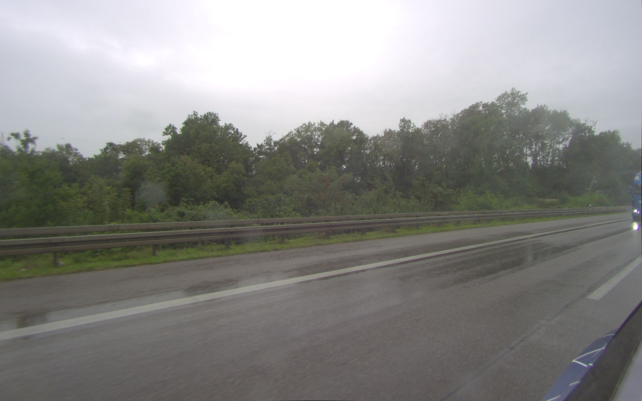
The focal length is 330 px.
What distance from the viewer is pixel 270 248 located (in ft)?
32.7

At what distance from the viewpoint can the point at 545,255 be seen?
8.61 m

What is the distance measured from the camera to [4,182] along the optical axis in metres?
12.9

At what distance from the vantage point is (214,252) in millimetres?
9170

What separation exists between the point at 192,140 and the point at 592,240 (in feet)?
216

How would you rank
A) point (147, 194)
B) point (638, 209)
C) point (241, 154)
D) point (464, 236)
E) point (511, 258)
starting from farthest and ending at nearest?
point (241, 154), point (147, 194), point (638, 209), point (464, 236), point (511, 258)

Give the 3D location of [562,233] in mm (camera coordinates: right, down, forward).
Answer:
(10995, 1583, 14846)

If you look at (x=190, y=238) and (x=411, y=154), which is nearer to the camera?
(x=190, y=238)

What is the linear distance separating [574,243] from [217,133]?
6080 cm

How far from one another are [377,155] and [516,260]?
63694 millimetres

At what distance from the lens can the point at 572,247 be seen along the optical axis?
10.2 metres

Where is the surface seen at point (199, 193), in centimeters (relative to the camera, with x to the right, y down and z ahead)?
(-1602, -36, 4551)

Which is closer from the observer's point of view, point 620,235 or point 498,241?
point 498,241

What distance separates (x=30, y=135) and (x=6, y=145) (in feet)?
219

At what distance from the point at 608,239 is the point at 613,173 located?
261 feet

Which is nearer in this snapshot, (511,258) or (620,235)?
(511,258)

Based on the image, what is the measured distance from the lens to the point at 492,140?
5891 cm

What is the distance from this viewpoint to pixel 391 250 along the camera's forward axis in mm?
9664

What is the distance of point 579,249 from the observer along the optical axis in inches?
394

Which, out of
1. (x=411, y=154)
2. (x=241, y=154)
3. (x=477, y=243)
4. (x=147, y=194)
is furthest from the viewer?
(x=411, y=154)

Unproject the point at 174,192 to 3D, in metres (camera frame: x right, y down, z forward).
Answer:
(-18.87, -0.54, 44.03)

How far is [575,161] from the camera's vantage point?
3099 inches

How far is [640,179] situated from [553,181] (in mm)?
58947
